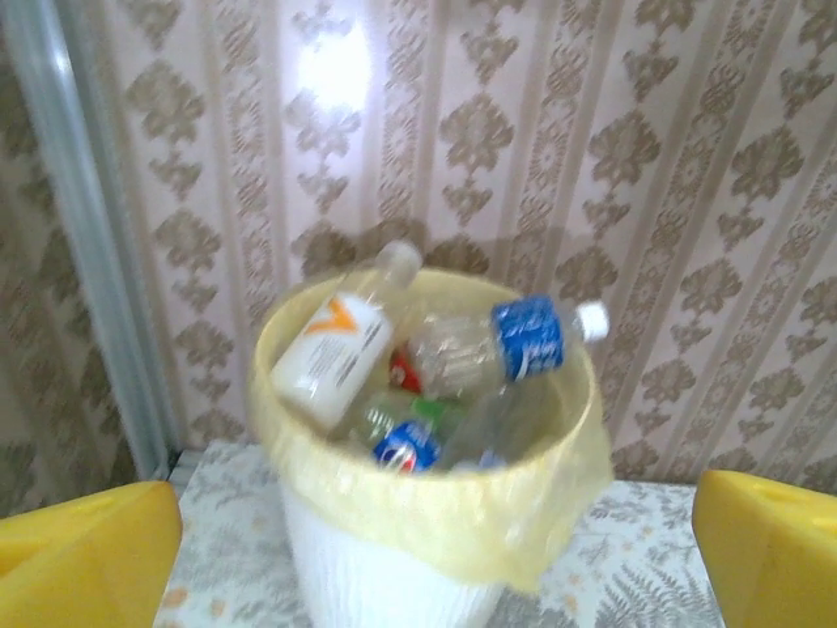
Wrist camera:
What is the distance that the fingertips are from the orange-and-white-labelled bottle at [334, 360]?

~0.298 m.

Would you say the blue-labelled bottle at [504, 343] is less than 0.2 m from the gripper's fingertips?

No.

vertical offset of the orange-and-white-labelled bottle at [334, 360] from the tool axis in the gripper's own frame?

Down: 0.126 m.

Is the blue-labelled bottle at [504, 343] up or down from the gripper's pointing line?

Down.

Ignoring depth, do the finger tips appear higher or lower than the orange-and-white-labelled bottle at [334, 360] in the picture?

Lower.

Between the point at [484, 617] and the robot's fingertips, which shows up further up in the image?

The robot's fingertips.

